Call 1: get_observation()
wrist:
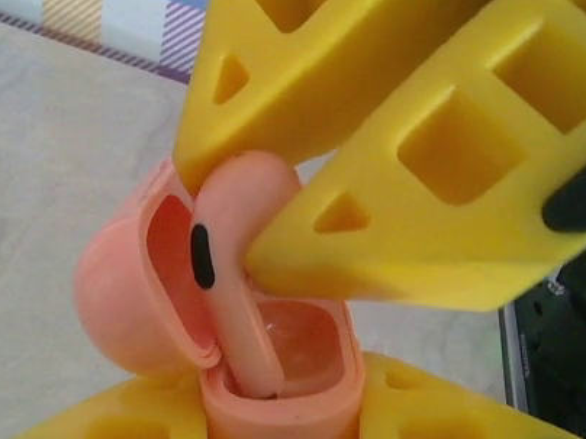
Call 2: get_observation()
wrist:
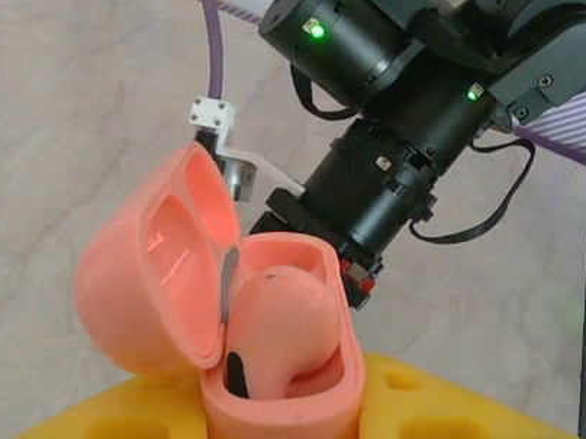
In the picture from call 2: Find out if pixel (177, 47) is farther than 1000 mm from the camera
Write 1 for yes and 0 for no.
0
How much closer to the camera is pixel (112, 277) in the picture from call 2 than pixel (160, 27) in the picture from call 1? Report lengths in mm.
649 mm.
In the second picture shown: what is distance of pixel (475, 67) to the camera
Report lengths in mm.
263 mm.
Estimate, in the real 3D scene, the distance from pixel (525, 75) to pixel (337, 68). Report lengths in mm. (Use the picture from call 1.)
23 mm.
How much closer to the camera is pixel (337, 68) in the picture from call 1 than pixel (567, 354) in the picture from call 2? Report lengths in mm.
347 mm.
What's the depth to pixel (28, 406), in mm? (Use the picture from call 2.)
299 mm.
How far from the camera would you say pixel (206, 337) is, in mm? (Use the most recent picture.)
74 mm.
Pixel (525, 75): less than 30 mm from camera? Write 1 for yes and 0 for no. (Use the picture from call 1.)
0
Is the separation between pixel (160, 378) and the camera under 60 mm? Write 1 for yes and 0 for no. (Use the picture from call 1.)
0
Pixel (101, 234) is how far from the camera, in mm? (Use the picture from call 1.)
67 mm.
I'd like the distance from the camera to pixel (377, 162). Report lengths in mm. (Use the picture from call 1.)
63 mm.
